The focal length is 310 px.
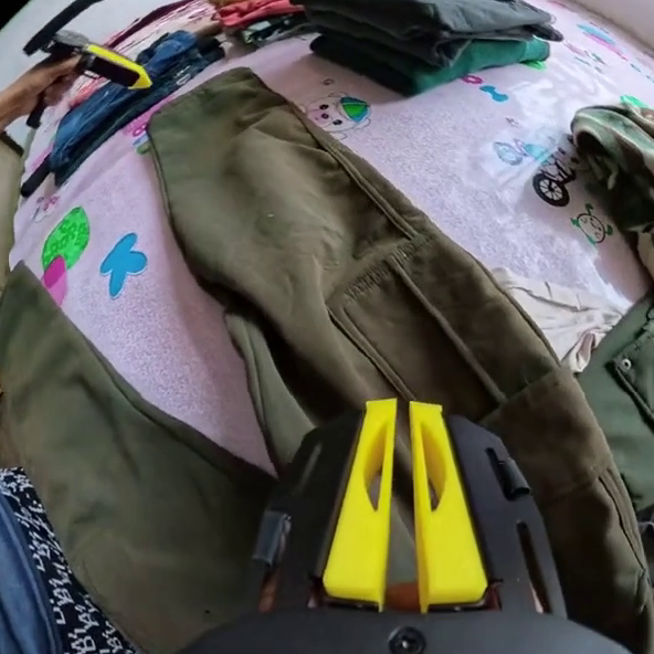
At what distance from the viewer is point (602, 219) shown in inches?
14.33

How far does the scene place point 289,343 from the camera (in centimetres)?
33.0

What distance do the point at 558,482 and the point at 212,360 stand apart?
406 mm

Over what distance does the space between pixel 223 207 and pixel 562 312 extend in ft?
1.61

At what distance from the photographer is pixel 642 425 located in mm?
219

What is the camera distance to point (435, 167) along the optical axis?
43.2 cm

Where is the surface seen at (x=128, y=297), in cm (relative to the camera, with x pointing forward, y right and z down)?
(45.8, -31.6, -6.0)

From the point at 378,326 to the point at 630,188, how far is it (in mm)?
454

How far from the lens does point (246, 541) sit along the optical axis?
0.30 m

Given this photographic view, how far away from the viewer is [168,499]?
1.095 feet

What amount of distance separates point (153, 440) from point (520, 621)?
425mm

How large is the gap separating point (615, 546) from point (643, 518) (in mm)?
109

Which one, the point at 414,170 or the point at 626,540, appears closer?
the point at 626,540

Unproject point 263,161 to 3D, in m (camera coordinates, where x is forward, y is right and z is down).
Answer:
(0.441, -0.101, -0.245)

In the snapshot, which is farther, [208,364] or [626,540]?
[208,364]

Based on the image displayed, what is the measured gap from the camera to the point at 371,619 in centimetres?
3.9

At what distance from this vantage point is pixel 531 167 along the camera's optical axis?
412mm

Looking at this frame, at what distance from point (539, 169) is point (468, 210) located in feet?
0.58

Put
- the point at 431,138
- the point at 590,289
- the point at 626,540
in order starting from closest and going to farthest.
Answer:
the point at 626,540 → the point at 590,289 → the point at 431,138

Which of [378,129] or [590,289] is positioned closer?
[590,289]

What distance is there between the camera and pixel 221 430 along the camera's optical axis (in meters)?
0.36

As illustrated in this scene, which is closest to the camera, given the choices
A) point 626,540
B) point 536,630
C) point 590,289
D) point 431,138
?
point 536,630

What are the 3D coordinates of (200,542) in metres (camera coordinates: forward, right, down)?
(0.310, -0.172, 0.248)
